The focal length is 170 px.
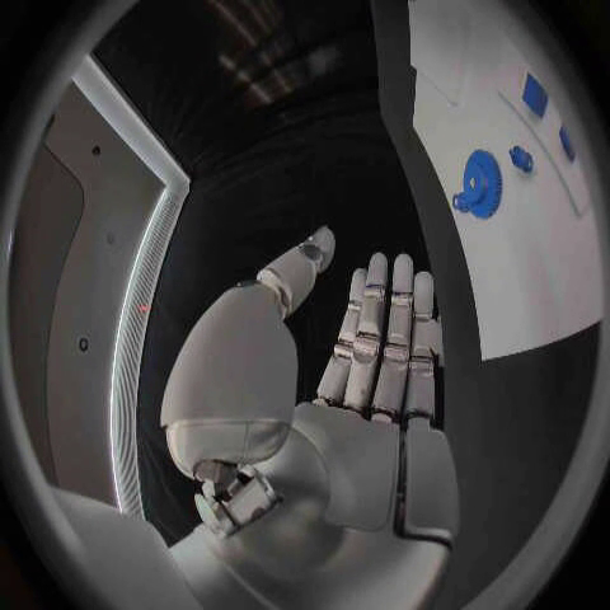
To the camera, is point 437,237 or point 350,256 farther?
point 350,256

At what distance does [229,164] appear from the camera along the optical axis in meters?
1.191

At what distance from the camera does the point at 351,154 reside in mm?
803

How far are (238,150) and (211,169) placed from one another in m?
0.328

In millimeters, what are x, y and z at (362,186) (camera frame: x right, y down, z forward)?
(265, -463, 743)

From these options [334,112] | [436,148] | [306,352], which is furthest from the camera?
[334,112]

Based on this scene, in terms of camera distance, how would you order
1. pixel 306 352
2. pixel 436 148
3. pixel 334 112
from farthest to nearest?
pixel 334 112 > pixel 306 352 > pixel 436 148

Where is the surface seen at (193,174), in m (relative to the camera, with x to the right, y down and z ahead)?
(-1.211, -1.106, 1.395)

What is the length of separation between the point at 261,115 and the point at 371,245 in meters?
1.196

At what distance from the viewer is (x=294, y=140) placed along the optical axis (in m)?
0.978

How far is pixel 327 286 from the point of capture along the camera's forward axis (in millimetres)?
695

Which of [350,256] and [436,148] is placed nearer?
[436,148]

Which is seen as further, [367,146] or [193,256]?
[193,256]

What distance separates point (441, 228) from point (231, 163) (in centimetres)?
152.6

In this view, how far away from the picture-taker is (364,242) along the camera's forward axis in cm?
68.8

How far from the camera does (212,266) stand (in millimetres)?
995

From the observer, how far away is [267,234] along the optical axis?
885 mm

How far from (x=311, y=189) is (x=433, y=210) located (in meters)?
0.698

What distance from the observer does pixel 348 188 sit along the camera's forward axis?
2.513 feet

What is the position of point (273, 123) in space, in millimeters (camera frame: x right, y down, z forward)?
(-278, -1178, 1096)

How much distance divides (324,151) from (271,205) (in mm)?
409

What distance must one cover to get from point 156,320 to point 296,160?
1.506 metres

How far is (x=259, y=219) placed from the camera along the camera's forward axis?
92.9cm
